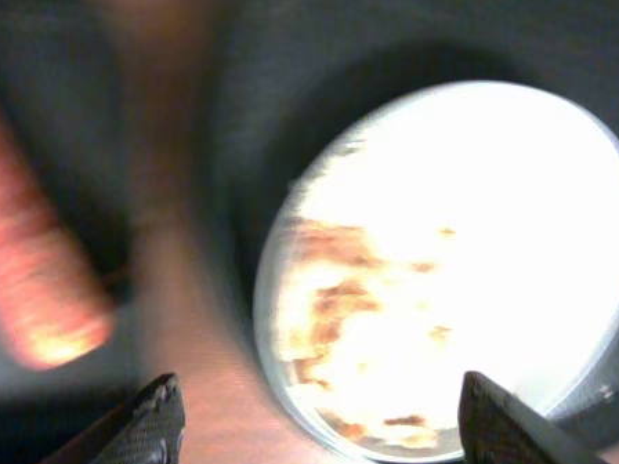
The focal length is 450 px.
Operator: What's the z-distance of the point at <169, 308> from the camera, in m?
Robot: 0.191 meters
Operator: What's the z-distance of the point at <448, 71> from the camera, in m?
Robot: 0.186 meters
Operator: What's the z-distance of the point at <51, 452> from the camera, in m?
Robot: 0.201 meters
